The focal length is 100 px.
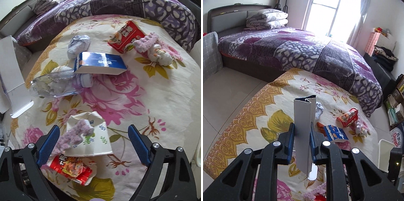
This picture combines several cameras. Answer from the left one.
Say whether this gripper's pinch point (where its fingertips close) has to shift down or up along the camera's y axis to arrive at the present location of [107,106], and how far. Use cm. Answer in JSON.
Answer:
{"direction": "up", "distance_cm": 2.6}

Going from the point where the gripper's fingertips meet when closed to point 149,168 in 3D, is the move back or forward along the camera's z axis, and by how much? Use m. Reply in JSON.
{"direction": "back", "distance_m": 0.081}

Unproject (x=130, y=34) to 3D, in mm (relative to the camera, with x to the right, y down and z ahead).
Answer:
(72, -150, 172)

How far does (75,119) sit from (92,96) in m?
0.062

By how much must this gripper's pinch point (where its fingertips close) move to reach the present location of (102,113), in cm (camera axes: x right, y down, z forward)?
(1.1, -1.1, 5.7)

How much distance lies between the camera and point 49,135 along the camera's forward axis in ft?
0.277

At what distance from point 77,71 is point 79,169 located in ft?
0.577

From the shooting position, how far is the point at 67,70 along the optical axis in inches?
8.16

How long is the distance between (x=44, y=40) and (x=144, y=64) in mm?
932

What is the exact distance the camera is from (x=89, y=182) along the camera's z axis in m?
0.119

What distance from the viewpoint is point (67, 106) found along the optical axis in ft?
0.705

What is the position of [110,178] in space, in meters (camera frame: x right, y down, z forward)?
(0.023, 0.150, 0.139)

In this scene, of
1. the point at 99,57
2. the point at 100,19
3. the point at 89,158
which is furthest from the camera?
the point at 100,19

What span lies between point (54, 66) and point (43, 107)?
14.1cm

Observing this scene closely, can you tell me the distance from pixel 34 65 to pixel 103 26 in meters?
0.331

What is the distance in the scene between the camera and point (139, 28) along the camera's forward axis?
0.517ft

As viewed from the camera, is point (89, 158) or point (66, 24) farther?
point (66, 24)

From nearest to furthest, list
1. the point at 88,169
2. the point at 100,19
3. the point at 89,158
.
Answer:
the point at 88,169 < the point at 89,158 < the point at 100,19

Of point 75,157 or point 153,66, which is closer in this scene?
point 75,157

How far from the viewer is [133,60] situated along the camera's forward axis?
0.201m

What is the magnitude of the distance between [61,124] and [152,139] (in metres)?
0.195

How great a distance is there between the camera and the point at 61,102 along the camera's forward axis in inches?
8.79

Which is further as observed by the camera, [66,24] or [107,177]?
[66,24]

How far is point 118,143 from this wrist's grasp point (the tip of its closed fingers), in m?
0.065

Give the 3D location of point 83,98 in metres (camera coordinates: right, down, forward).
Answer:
(-0.037, -0.005, 0.209)

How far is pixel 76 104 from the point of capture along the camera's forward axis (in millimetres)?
209

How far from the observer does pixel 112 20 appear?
0.883ft
